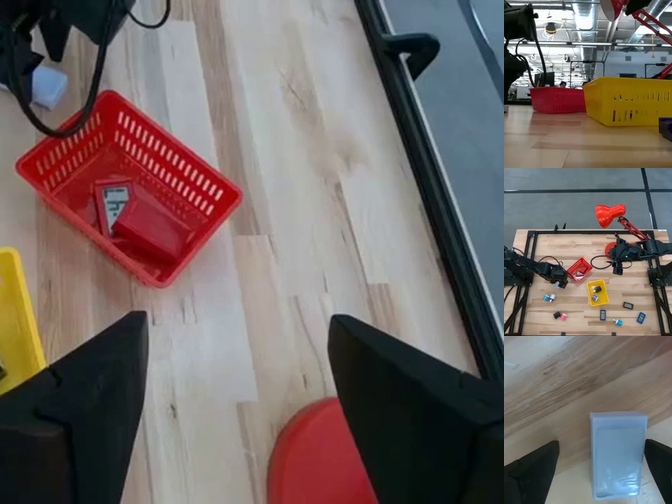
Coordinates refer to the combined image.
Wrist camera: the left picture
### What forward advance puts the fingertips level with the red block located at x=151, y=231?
Around 27.3 centimeters to go.

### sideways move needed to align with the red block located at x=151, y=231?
Should be 4.9 centimeters left.

